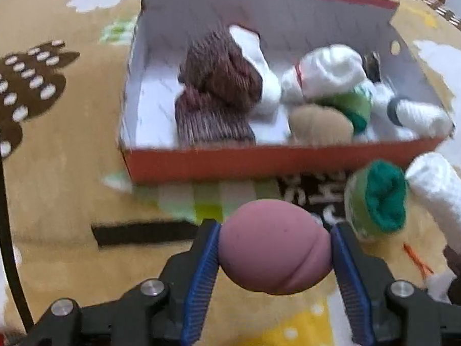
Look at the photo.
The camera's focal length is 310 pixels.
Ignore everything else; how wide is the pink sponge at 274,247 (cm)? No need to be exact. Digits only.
4

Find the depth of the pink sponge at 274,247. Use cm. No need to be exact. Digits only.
10

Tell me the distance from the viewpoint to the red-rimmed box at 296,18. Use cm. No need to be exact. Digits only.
31

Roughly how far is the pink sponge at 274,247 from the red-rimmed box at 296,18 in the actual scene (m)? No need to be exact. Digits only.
0.28

